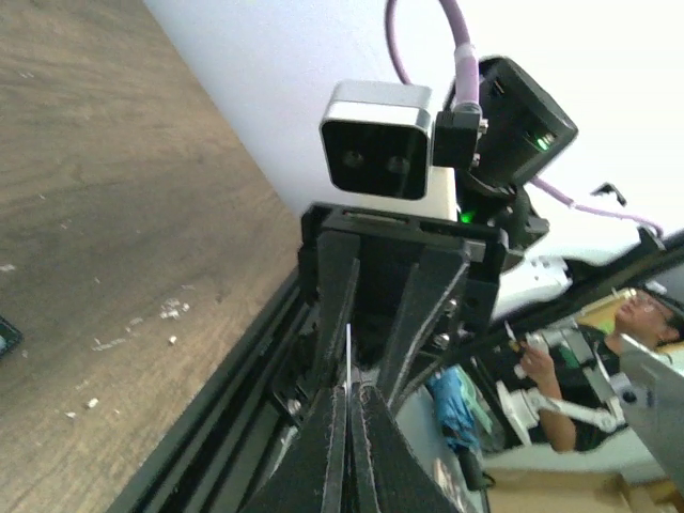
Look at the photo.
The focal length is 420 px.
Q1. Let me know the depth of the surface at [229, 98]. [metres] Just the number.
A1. 0.732

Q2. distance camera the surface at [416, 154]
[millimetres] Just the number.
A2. 163

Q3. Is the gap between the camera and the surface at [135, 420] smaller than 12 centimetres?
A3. no

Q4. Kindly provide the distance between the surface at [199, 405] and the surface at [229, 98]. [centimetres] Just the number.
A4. 56.3

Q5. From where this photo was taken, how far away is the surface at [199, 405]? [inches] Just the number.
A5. 13.8

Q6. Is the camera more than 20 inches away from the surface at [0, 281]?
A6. no

